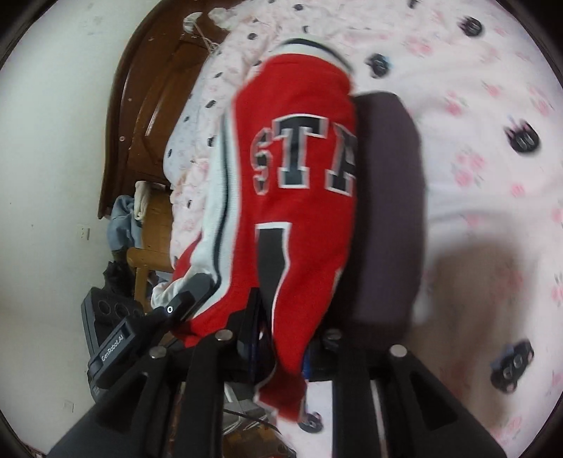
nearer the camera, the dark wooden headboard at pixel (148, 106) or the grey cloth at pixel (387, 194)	The grey cloth
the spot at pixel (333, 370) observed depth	71mm
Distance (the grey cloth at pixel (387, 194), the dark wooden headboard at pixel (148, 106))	1094mm
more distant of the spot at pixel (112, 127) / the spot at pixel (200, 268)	The spot at pixel (112, 127)
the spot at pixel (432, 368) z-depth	87mm
